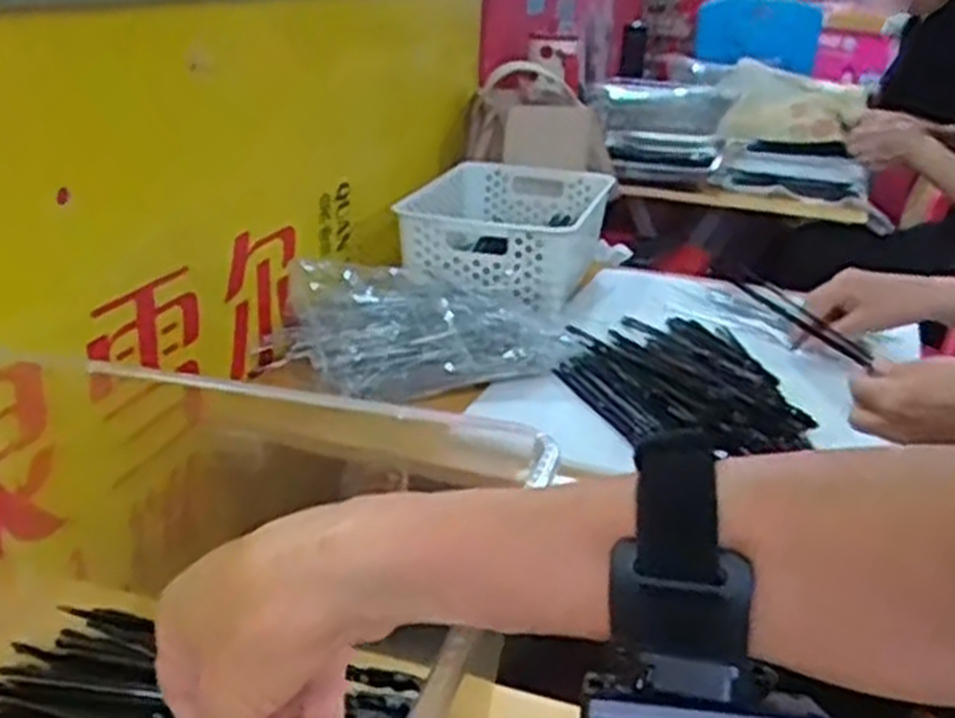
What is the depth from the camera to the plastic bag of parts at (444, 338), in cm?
88.9
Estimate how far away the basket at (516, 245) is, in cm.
117.7
